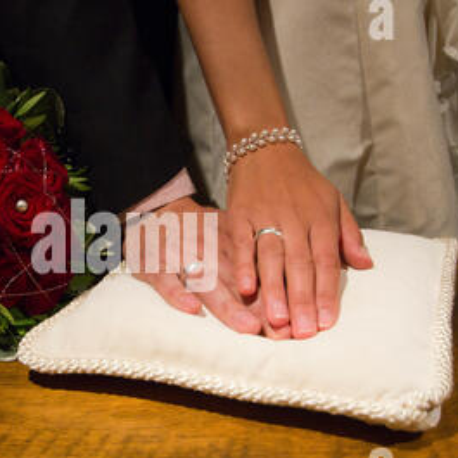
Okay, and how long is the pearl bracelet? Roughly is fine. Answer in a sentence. I make the pearl bracelet about 7 cm.
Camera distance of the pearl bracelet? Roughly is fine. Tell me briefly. Maybe 70 cm.
